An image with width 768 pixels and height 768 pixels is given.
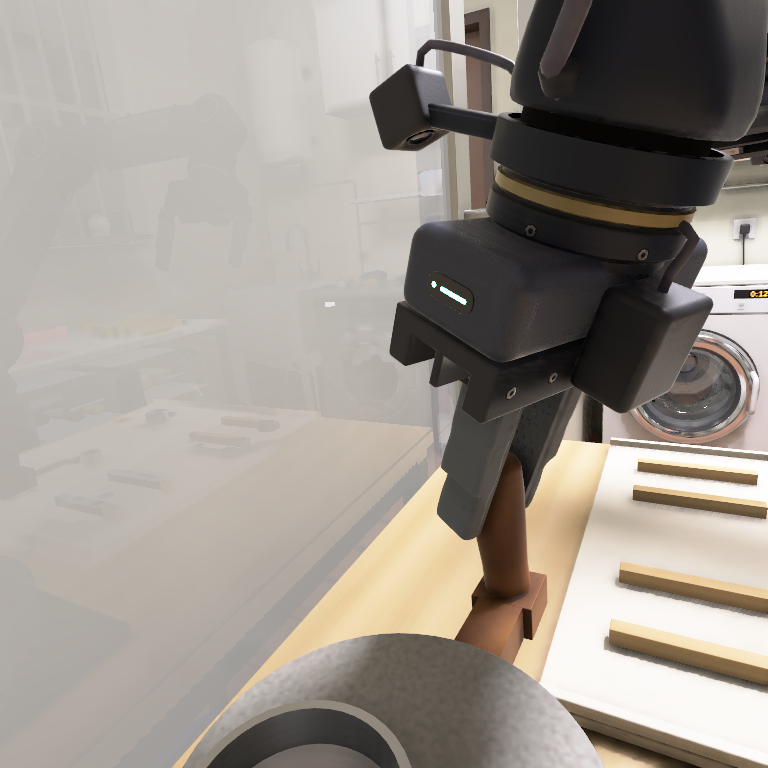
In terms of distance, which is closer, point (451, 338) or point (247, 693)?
point (451, 338)

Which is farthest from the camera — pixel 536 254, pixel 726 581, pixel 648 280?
pixel 726 581

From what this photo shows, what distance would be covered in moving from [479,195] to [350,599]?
2.761 metres

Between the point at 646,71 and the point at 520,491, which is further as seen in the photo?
the point at 520,491

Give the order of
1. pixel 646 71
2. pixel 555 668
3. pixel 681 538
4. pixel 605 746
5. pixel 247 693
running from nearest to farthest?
pixel 646 71 < pixel 247 693 < pixel 605 746 < pixel 555 668 < pixel 681 538

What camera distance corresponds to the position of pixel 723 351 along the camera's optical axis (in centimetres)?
193.3

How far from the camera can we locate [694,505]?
50.6 centimetres

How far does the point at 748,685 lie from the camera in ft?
1.039

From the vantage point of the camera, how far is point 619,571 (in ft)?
1.353

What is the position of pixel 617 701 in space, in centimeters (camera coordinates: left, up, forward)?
(-13.7, -18.7, 31.4)

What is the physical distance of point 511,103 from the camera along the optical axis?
8.535 ft

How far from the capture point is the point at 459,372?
0.176 metres

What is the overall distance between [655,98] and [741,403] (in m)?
2.217

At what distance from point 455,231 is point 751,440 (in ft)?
7.610

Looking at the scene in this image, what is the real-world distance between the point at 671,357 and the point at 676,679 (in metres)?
0.263

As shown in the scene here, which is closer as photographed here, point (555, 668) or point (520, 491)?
point (520, 491)

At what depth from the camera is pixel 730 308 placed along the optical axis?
75.73 inches

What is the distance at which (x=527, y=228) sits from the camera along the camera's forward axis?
15.7 cm

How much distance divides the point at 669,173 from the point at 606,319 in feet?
0.141

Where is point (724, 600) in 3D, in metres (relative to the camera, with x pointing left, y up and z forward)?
(-0.243, -0.155, 0.381)

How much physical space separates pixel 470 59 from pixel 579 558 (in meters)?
2.892

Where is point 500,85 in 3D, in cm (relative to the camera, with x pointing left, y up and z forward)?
(-56.9, 145.7, 260.2)

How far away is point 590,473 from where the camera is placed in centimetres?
61.3
